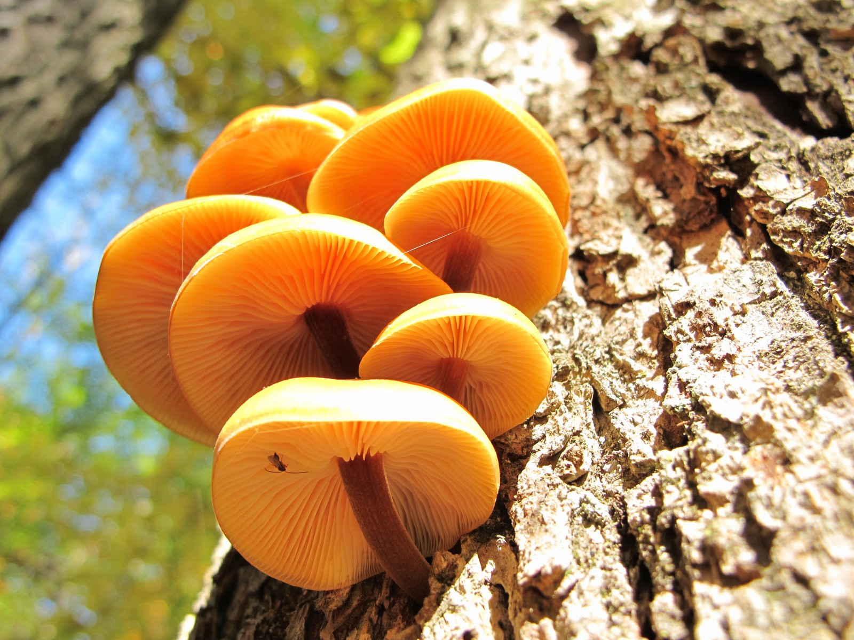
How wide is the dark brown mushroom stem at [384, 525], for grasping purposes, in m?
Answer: Roughly 0.006 metres.
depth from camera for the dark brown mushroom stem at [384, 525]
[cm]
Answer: Roughly 10.2 centimetres.
